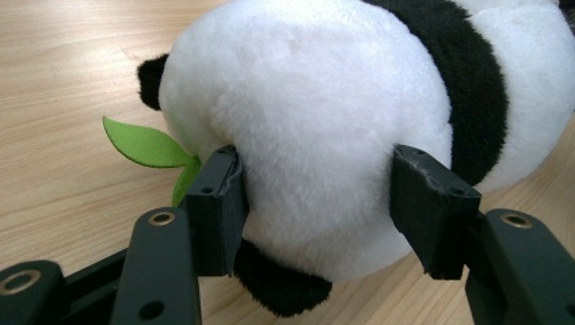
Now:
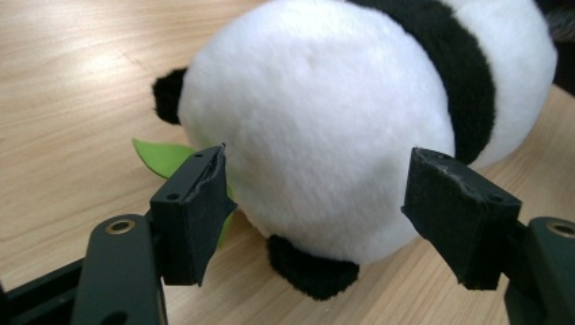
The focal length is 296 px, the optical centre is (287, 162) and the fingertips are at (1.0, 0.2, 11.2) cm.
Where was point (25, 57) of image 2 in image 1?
[21, 46]
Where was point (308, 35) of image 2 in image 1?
[294, 20]
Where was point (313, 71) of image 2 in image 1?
[293, 57]
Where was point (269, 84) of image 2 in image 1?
[240, 67]
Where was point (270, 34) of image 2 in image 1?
[254, 16]
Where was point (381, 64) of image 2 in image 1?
[374, 59]
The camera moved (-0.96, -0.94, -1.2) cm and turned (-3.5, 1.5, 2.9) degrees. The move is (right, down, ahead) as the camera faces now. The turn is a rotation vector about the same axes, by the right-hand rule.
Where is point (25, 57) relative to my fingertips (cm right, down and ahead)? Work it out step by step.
Same point in image 1: (21, 46)
Lens distortion: small
Corrected for the turn = (21, 46) rotated by (3.5, -1.5, -2.9) degrees = (-7, 36)
Parallax in x = -7 − 25 = -32 px
Pixels from centre = -7 − 287 = -294 px
Depth = (focal length × move right − pixels from centre × move ahead) ÷ parallax = (296 × (-0.96) − (-294) × (-1.2)) ÷ (-32) = (-284.16 − 352.8) ÷ (-32) = -636.96 ÷ (-32) = 19.9 cm
Right of the camera ≈ -17.9 cm
Down from the camera ≈ -7.2 cm
From the fingertips = (right, down, depth) − fingertips = (-17.9, -7.2, 19.9) − (1.0, 0.2, 11.2) = (-18.9, -7.4, 8.7) cm
Between the fingers? no
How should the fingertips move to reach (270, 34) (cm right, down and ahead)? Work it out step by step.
Same point in image 1: (254, 16)
Lens distortion: small
Corrected for the turn = (254, 16) rotated by (3.5, -1.5, -2.9) degrees = (237, -6)
Parallax in y = -6 − 34 = -40 px
Pixels from centre = -6 − 162 = -168 px
Depth = (focal length × move down − pixels from centre × move ahead) ÷ parallax = (296 × (-0.94) − (-168) × (-1.2)) ÷ (-40) = (-278.24 − 201.6) ÷ (-40) = -479.84 ÷ (-40) = 12.0 cm
Right of the camera = (x − centre x) × depth ÷ focal length = (270 − 287) × 12.0 ÷ 296 = -0.7 cm
Down from the camera = (y − centre y) × depth ÷ focal length = (34 − 162) × 12.0 ÷ 296 = -5.2 cm
From the fingertips = (right, down, depth) − fingertips = (-0.7, -5.2, 12.0) − (1.0, 0.2, 11.2) = (-1.7, -5.4, 0.8) cm
Between the fingers? no
